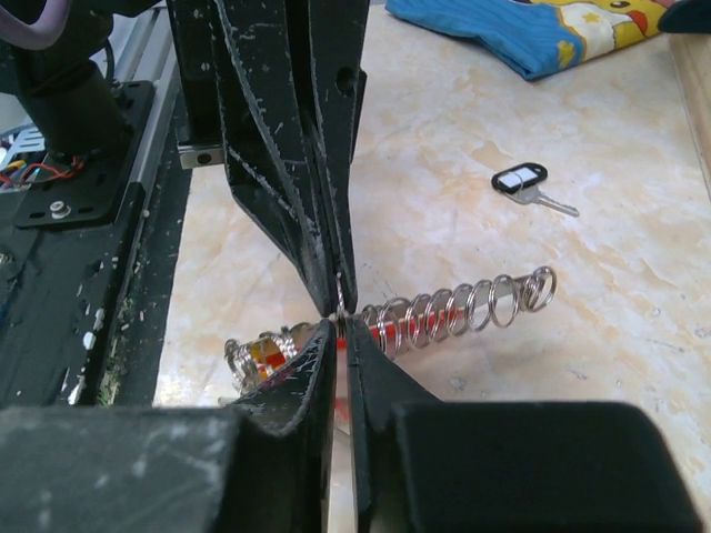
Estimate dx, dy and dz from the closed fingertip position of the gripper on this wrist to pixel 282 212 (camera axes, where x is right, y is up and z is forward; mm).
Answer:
(-25, 43, 26)

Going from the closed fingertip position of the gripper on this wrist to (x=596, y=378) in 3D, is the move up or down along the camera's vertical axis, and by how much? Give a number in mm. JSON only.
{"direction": "down", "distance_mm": 38}

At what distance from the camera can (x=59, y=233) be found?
314 millimetres

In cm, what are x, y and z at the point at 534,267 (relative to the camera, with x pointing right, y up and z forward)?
(11.5, 0.2, 27.9)

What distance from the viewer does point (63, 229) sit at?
31.5 cm

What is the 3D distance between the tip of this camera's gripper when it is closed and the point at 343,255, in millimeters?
25

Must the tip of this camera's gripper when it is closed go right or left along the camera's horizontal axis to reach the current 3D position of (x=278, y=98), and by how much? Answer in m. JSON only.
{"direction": "left", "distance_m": 0.021}

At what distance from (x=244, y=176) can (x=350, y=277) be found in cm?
6.8

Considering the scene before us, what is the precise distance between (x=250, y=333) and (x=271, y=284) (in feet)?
0.120

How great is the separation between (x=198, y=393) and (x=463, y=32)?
433 millimetres

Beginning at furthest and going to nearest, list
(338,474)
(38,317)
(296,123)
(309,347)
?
(38,317) → (338,474) → (296,123) → (309,347)

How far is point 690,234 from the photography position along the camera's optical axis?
289mm

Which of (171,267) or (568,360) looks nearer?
(568,360)

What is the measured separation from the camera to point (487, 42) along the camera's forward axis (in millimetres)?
442

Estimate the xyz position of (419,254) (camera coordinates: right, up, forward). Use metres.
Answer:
(0.042, 0.010, 0.290)

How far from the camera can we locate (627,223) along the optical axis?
0.980 ft

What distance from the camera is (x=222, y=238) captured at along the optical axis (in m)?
0.308

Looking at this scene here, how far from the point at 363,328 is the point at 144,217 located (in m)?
0.280

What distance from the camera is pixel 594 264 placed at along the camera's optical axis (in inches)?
10.96

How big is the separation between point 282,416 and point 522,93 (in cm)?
42.1

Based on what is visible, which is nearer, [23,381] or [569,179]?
[23,381]

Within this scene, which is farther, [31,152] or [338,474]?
[31,152]

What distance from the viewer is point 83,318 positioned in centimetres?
26.9

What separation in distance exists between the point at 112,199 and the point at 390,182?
20.9 centimetres

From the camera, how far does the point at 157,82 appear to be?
448 mm

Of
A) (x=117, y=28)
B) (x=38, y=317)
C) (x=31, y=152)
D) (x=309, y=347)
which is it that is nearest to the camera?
(x=309, y=347)

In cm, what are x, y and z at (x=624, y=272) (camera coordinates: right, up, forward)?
(17.1, -0.2, 27.3)
